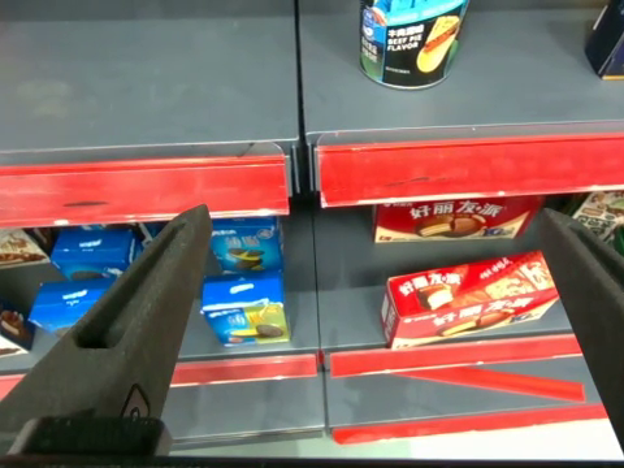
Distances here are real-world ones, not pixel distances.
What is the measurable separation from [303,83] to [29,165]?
181 millimetres

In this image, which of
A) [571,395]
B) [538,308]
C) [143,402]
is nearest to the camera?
[143,402]

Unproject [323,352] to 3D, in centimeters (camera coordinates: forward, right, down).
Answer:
(60.2, 1.7, 16.8)

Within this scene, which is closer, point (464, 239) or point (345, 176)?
point (345, 176)

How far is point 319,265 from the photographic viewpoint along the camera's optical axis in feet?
2.199

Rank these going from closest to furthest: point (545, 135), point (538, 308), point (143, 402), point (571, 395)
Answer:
point (143, 402) → point (545, 135) → point (538, 308) → point (571, 395)

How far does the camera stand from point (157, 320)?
0.091 metres

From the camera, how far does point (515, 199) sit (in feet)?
1.963

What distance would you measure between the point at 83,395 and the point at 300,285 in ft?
1.928

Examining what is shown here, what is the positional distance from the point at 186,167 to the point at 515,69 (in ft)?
0.795

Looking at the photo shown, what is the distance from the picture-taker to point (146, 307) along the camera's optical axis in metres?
0.088

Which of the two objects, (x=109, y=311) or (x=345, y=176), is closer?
(x=109, y=311)

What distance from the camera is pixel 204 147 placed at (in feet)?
0.907

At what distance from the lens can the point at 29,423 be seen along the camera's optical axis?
0.211ft

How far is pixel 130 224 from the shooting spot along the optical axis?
0.556 meters

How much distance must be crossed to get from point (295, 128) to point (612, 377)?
233 millimetres

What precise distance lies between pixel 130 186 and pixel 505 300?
451 millimetres

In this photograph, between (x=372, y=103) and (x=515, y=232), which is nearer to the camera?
(x=372, y=103)

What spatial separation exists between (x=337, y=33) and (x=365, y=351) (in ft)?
1.374

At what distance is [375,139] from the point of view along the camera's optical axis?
28.4cm

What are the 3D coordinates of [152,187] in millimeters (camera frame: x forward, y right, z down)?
(283, -101, -30)

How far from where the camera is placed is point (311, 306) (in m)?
0.636

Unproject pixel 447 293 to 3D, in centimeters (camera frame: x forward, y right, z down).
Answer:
(52.4, 17.1, 7.4)
